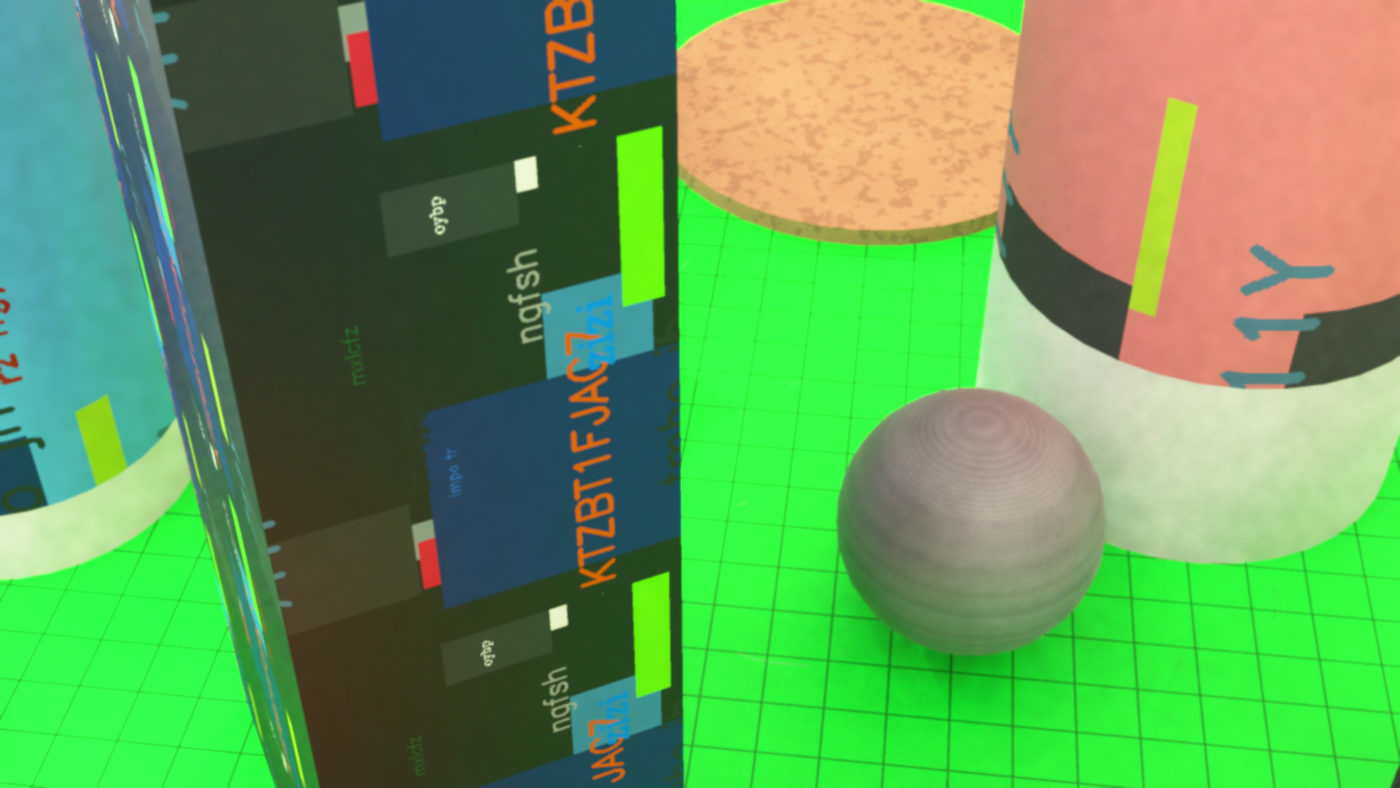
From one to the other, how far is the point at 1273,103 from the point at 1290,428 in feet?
0.207

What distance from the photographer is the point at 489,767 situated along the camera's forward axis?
19.9 cm

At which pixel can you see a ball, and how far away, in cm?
(971, 521), 28.4 cm

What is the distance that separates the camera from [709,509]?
33.7cm

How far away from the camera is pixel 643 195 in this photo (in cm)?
16.0

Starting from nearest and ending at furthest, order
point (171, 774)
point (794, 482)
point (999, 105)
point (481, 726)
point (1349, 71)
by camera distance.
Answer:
1. point (481, 726)
2. point (1349, 71)
3. point (171, 774)
4. point (794, 482)
5. point (999, 105)

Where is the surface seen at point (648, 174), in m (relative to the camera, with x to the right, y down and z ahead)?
(-0.004, -0.018, 0.159)

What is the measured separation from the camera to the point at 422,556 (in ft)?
0.577

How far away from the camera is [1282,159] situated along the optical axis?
0.894 ft

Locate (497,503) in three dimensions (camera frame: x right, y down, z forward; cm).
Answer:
(-1.9, 1.0, 17.6)

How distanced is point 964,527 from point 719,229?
13.3 centimetres

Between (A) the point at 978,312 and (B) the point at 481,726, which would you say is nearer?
(B) the point at 481,726

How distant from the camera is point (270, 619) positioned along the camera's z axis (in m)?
0.191

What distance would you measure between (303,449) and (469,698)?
0.132 ft

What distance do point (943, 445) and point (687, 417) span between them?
0.255 feet

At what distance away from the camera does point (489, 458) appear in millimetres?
172

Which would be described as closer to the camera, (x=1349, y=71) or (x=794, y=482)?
(x=1349, y=71)

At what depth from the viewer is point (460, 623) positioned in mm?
184
